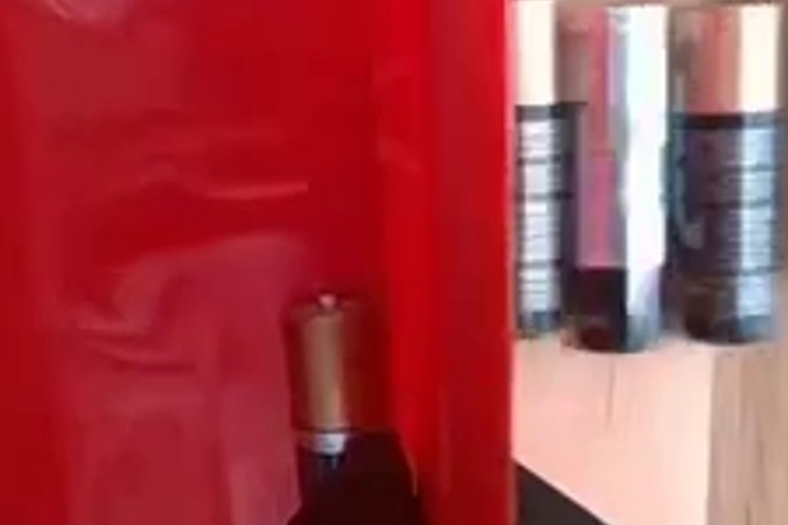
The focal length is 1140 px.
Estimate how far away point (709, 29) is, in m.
0.164
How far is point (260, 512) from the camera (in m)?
0.180
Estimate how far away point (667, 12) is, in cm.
16.4
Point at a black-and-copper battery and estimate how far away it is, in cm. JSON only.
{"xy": [723, 197], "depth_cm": 16.8}
